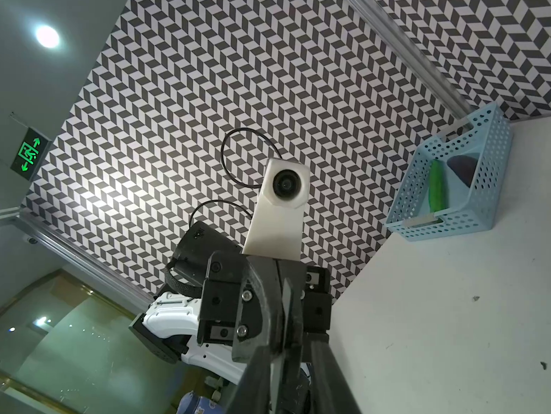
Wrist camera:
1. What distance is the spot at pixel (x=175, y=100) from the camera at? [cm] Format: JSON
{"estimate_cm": 59.9}
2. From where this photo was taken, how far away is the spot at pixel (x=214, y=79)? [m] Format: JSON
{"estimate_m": 0.592}
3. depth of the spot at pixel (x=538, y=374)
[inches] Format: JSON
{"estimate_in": 10.5}
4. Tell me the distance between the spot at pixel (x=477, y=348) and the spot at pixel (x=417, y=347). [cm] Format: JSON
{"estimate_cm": 9.2}
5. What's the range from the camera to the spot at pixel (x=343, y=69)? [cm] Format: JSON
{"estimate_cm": 59.7}
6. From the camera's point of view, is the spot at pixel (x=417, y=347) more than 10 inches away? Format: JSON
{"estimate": true}
